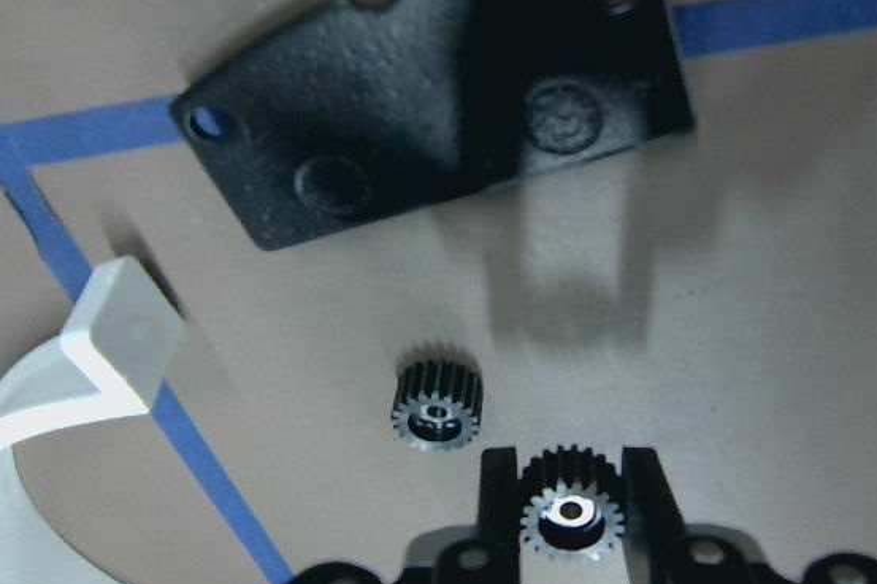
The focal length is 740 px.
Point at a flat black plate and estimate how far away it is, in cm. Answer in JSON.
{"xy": [444, 91], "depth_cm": 12.6}
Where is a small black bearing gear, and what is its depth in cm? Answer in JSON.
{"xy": [566, 511], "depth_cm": 12.9}
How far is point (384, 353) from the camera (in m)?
0.177
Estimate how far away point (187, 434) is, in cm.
19.7
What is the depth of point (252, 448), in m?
0.199
